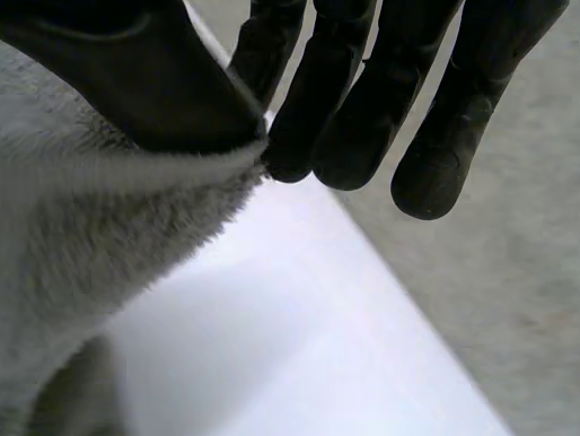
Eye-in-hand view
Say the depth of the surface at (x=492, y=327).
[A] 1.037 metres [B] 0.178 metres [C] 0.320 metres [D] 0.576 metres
[D]
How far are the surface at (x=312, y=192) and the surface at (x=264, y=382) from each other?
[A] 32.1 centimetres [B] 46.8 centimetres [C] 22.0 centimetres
[A]
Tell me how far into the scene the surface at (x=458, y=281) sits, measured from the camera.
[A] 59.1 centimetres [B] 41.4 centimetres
[A]
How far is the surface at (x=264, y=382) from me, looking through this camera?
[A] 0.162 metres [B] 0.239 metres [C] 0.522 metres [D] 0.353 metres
[D]
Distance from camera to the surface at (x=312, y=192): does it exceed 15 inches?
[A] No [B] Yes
[B]
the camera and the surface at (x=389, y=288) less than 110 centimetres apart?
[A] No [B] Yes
[B]
